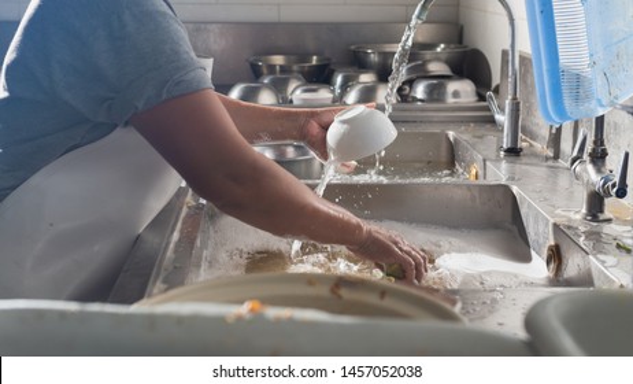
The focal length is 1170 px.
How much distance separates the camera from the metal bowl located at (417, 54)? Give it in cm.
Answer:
Approximately 315.7 cm
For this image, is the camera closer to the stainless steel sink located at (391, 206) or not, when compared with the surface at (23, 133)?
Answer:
No
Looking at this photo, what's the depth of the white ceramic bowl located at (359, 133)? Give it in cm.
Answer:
Approximately 194.6 cm
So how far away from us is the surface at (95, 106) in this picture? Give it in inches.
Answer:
Approximately 65.2 in
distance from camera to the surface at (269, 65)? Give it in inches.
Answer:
Approximately 128.7 in
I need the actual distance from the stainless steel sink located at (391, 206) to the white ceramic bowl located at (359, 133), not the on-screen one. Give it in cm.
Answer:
Approximately 28.3 cm
